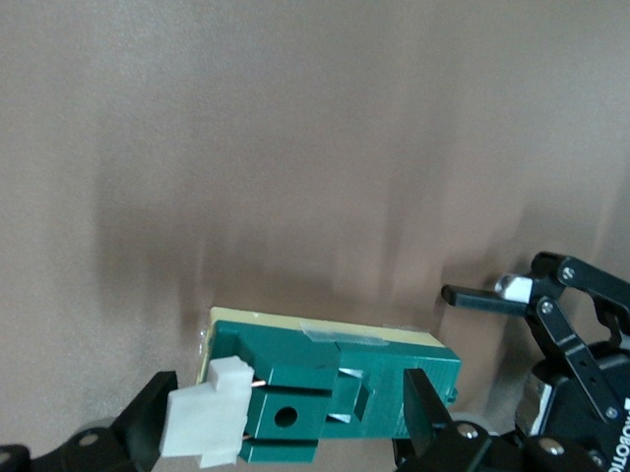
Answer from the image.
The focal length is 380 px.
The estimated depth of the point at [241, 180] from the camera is 166 millimeters.
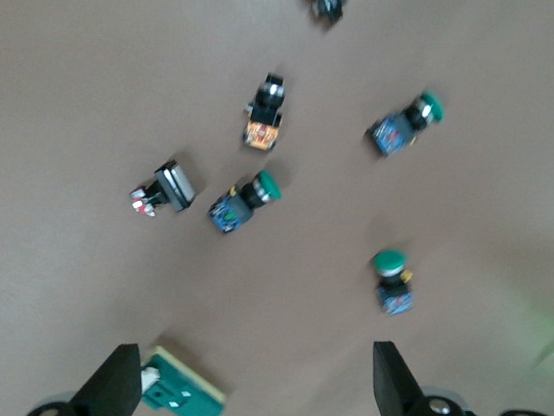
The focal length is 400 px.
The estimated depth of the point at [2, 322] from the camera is 477 millimeters.
